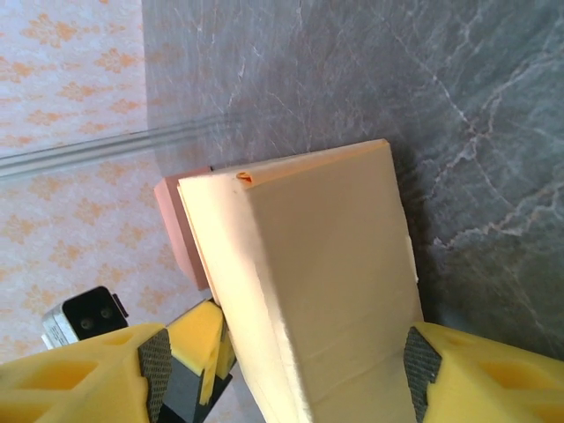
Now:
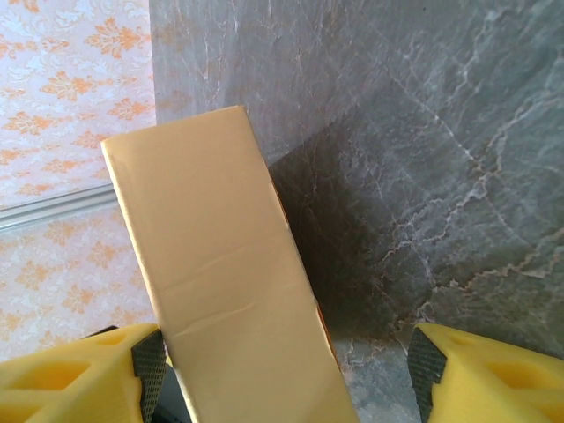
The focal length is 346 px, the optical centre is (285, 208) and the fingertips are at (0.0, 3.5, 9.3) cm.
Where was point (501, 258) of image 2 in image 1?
[484, 217]
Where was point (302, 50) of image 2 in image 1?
[303, 3]
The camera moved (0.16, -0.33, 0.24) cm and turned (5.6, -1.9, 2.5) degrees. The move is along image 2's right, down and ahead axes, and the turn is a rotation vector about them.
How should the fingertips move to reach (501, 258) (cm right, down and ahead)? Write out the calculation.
In image 1: (484, 217)
Lens distortion: small
Without the rotation = (484, 217) rotated by (-5.6, 1.9, -2.5) degrees = (502, 242)
Disparity in y = 242 - 258 = -16 px
Pixels from centre = 242 - 208 = 34 px
Depth = (focal length * move down - pixels from centre * move ahead) / disparity = (346 * (-0.33) - 34 * 0.24) / (-16) = (-114.18 - 8.16) / (-16) = -122.34 / (-16) = 7.6 cm
Right of the camera = (x - centre x) * depth / focal length = (501 - 285) * 7.6 / 346 = 4.7 cm
Down from the camera = (y - centre y) * depth / focal length = (258 - 208) * 7.6 / 346 = 1.1 cm
Offset = (right, down, depth) - fingertips = (4.7, 1.1, 7.6) - (0.0, 3.5, 9.3) = (4.7, -2.4, -1.7) cm
Between the fingers? no
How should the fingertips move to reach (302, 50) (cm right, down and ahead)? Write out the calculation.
In image 1: (303, 3)
Lens distortion: small
Without the rotation = (303, 3) rotated by (-5.6, 1.9, -2.5) degrees = (306, 45)
Disparity in y = 45 - 50 = -5 px, too small to triangulate
Depth by eye: about 12.1 cm
Right of the camera = (x - centre x) * depth / focal length = (302 - 285) * 12.1 / 346 = 0.6 cm
Down from the camera = (y - centre y) * depth / focal length = (50 - 208) * 12.1 / 346 = -5.5 cm
Offset = (right, down, depth) - fingertips = (0.6, -5.5, 12.1) - (0.0, 3.5, 9.3) = (0.6, -9.0, 2.8) cm
Between the fingers? no
